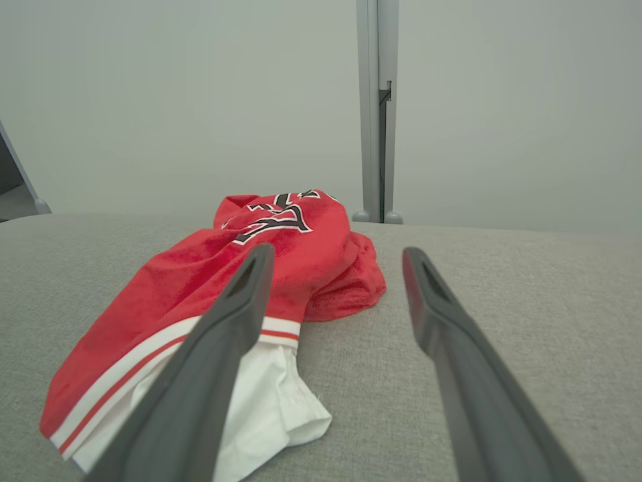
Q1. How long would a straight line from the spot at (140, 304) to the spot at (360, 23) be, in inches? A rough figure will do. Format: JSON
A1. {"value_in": 21}

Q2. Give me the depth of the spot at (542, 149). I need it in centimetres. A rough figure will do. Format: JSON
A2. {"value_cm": 54}

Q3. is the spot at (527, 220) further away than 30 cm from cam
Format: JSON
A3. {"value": true}

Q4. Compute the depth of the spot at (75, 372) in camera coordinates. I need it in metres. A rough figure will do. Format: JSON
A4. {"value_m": 0.19}

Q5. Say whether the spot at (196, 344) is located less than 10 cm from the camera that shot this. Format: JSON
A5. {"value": true}

